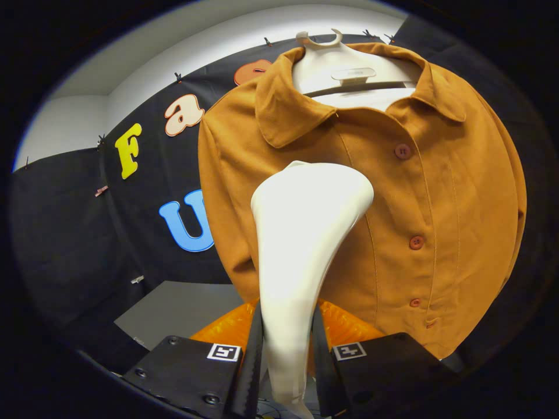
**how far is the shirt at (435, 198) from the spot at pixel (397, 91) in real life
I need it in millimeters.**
136 millimeters

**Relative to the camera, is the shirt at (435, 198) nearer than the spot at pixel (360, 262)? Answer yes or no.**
yes

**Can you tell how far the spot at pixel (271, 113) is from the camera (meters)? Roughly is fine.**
0.17 meters

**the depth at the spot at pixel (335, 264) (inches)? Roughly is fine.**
8 inches

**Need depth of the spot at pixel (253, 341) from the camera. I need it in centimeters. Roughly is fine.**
7 centimeters

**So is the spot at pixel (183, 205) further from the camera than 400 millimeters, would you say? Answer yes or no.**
yes

